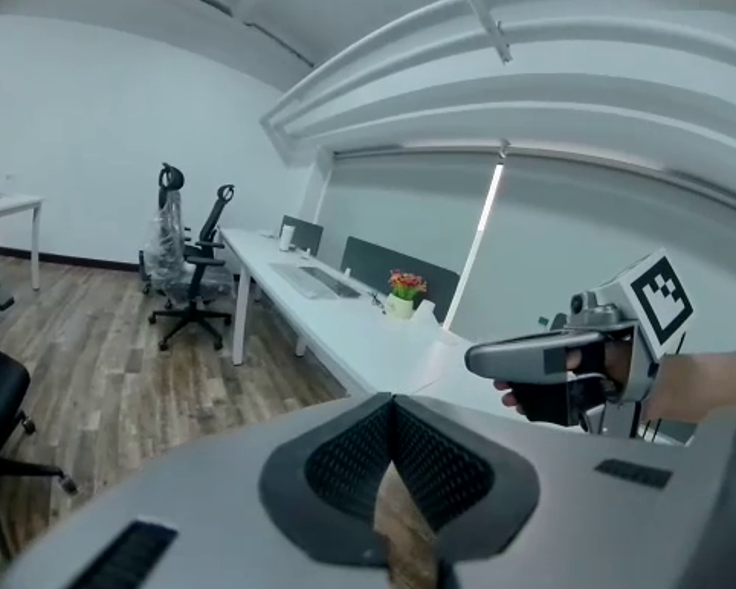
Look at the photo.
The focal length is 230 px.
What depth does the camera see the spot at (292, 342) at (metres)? 1.97 meters
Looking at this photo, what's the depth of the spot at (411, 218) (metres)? 1.50 meters
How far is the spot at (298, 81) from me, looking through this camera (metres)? 2.29 meters
